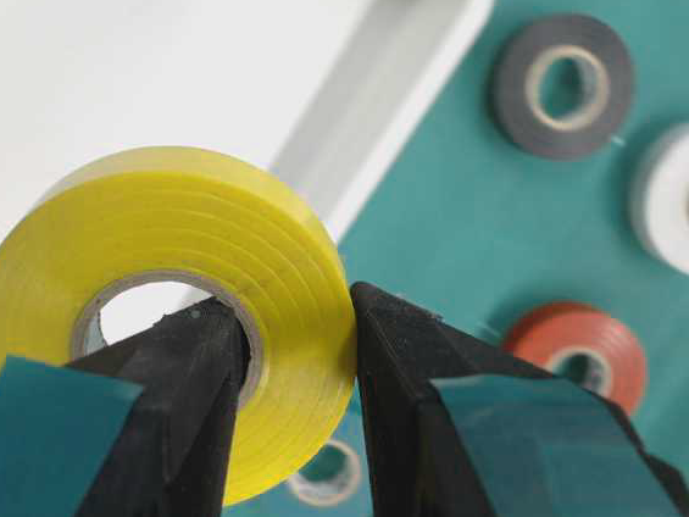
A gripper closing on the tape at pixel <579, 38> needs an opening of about 6.7cm.
